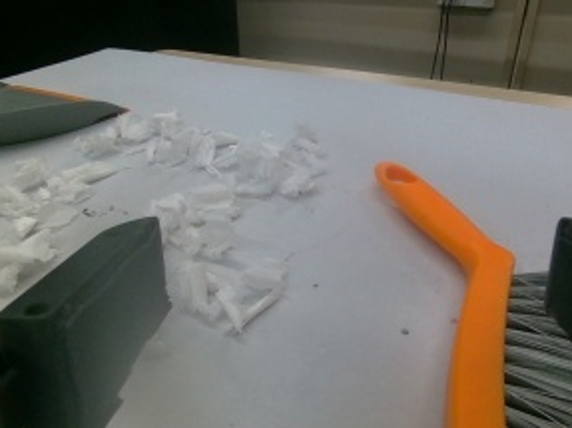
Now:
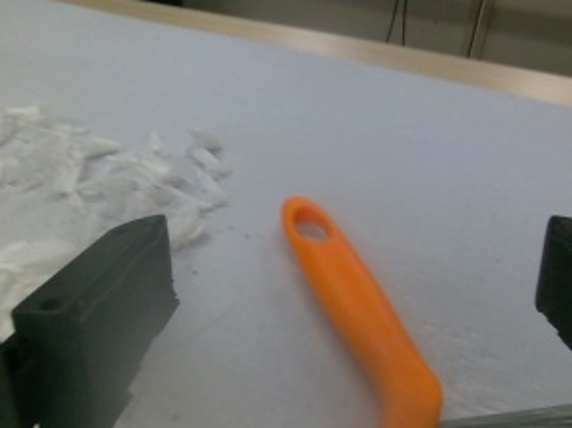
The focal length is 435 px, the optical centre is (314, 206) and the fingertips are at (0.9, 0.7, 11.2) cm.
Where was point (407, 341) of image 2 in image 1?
[483, 242]
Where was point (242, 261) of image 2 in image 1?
[346, 204]
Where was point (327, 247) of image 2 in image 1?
[414, 187]
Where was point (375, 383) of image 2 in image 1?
[462, 263]
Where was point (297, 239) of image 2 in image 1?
[390, 184]
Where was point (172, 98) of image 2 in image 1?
[272, 110]
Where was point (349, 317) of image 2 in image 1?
[437, 228]
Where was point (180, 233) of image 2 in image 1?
[298, 188]
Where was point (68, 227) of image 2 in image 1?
[211, 186]
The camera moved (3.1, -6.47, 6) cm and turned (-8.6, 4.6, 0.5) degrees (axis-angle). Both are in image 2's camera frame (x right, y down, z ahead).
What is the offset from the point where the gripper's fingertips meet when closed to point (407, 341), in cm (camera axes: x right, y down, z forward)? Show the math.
Match in image 1: (483, 242)
Lens distortion: small
Corrected for the turn = (483, 242) rotated by (8.6, -4.6, -0.5) degrees = (444, 175)
Parallax in y = 175 - 341 = -166 px
Pixels from centre = 175 - 206 = -31 px
Depth = (focal length * move down - pixels from centre * move ahead) / parallax = (435 * (-6.47) - (-31) * 6) / (-166) = (-2814.45 - (-186)) / (-166) = -2628.45 / (-166) = 15.8 cm
Right of the camera = (x - centre x) * depth / focal length = (407 - 314) * 15.8 / 435 = 3.4 cm
Down from the camera = (y - centre y) * depth / focal length = (341 - 206) * 15.8 / 435 = 4.9 cm
From the fingertips = (right, down, depth) - fingertips = (3.4, 4.9, 15.8) - (0.9, 0.7, 11.2) = (2.5, 4.2, 4.6) cm
Would closing now pinch that exact spot? no
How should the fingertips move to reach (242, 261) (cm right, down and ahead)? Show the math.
Match in image 1: (346, 204)
Lens distortion: small
Corrected for the turn = (346, 204) rotated by (8.6, -4.6, -0.5) degrees = (311, 138)
Parallax in y = 138 - 261 = -123 px
Pixels from centre = 138 - 206 = -68 px
Depth = (focal length * move down - pixels from centre * move ahead) / parallax = (435 * (-6.47) - (-68) * 6) / (-123) = (-2814.45 - (-408)) / (-123) = -2406.45 / (-123) = 19.6 cm
Right of the camera = (x - centre x) * depth / focal length = (242 - 314) * 19.6 / 435 = -3.2 cm
Down from the camera = (y - centre y) * depth / focal length = (261 - 206) * 19.6 / 435 = 2.5 cm
From the fingertips = (right, down, depth) - fingertips = (-3.2, 2.5, 19.6) - (0.9, 0.7, 11.2) = (-4.1, 1.8, 8.4) cm
Would closing now pinch that exact spot? no
